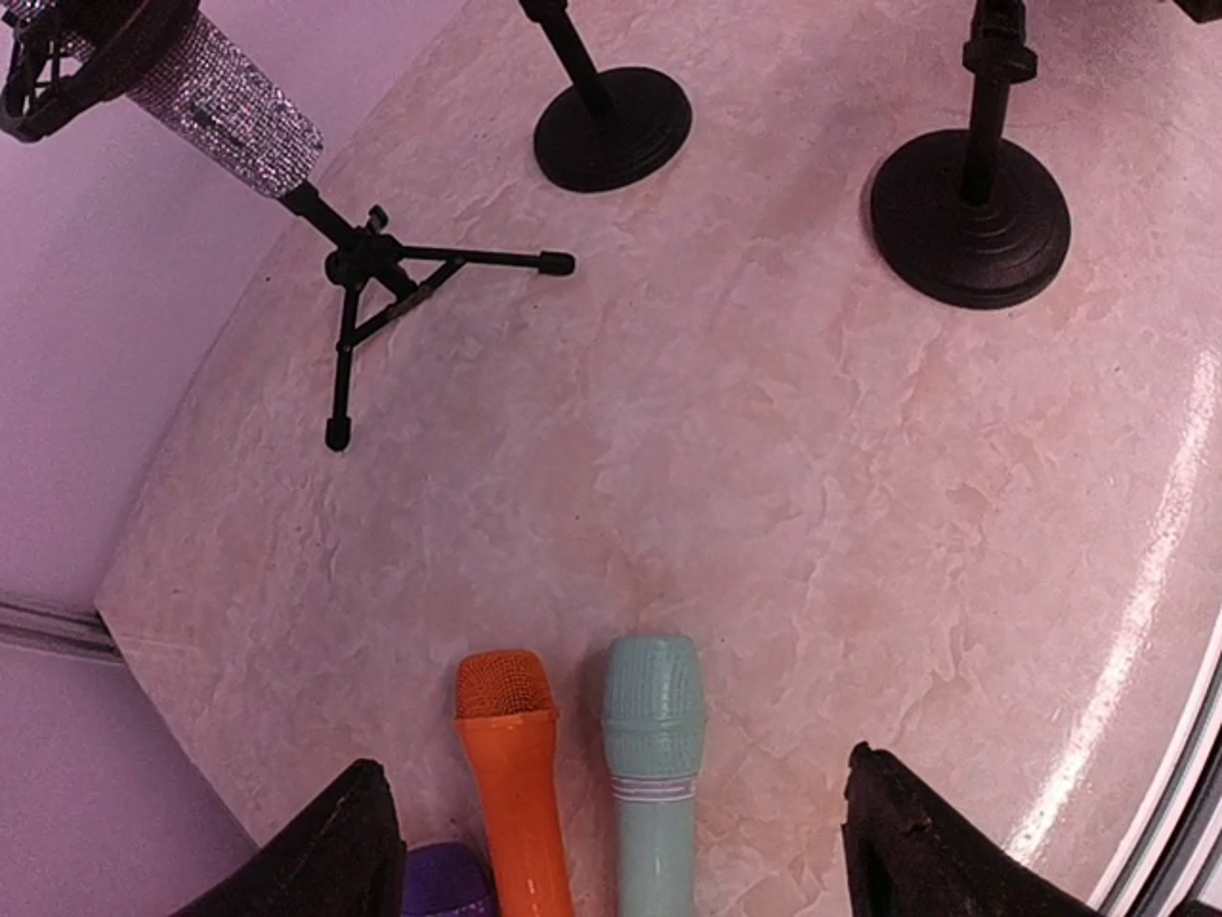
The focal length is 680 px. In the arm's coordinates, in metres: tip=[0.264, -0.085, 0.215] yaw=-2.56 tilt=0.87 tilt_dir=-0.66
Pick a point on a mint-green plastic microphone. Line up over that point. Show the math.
Mint-green plastic microphone: pixel (655, 717)
Spot straight below the gripper: (787, 723)
Error right in the picture ~ -0.048 m
Error up in the picture ~ 0.007 m
Picture right, in the arm's axes = (cos(yaw), sin(yaw)) = (cos(-2.56), sin(-2.56)) = (-0.836, -0.549)
Picture up, in the arm's axes = (-sin(yaw), cos(yaw)) = (0.549, -0.836)
Move = error right * picture right + error up * picture up = -0.048 * (-0.836, -0.549) + 0.007 * (0.549, -0.836) = (0.044, 0.021) m
New position = tip + move = (0.264, -0.085) + (0.044, 0.021) = (0.308, -0.064) m
Distance to move = sqrt(0.044**2 + 0.021**2) = 0.049 m
Already lined up (within 0.02 m)? 0.049 >= 0.02, so no
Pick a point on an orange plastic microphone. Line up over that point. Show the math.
Orange plastic microphone: pixel (506, 707)
Spot straight below the gripper: (787, 723)
Error right in the picture ~ -0.115 m
Error up in the picture ~ 0.011 m
Picture right, in the arm's axes = (cos(yaw), sin(yaw)) = (cos(-2.56), sin(-2.56)) = (-0.836, -0.549)
Picture up, in the arm's axes = (-sin(yaw), cos(yaw)) = (0.549, -0.836)
Move = error right * picture right + error up * picture up = -0.115 * (-0.836, -0.549) + 0.011 * (0.549, -0.836) = (0.102, 0.054) m
New position = tip + move = (0.264, -0.085) + (0.102, 0.054) = (0.366, -0.031) m
Distance to move = sqrt(0.102**2 + 0.054**2) = 0.115 m
Already lined up (within 0.02 m)? 0.115 >= 0.02, so no
